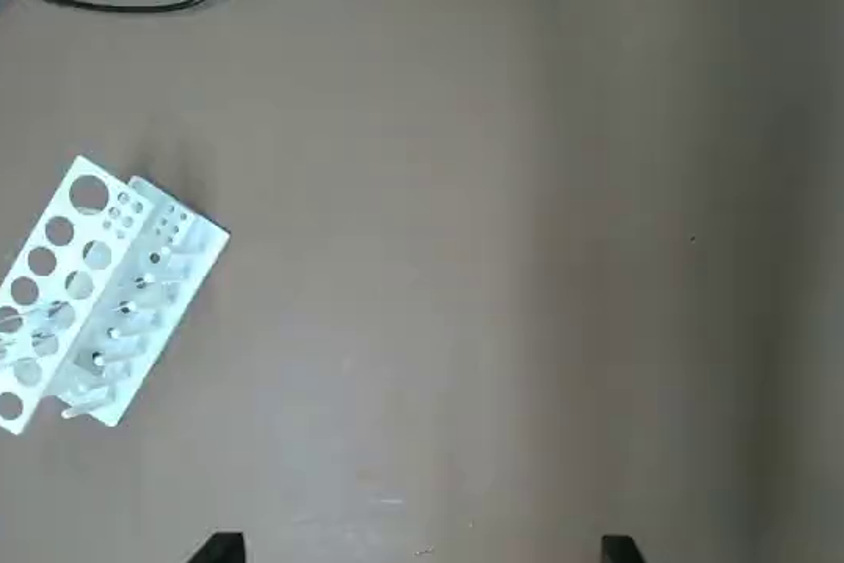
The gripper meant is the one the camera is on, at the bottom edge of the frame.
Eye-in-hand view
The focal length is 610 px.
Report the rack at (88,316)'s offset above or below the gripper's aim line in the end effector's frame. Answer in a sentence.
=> The up/down offset of the rack at (88,316) from the tool axis, in the gripper's frame, is 34 millimetres up.
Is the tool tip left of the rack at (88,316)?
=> No.
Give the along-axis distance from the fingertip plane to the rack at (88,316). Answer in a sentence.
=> In the pointing direction, the distance still to close between the jaws and the rack at (88,316) is 325 millimetres.
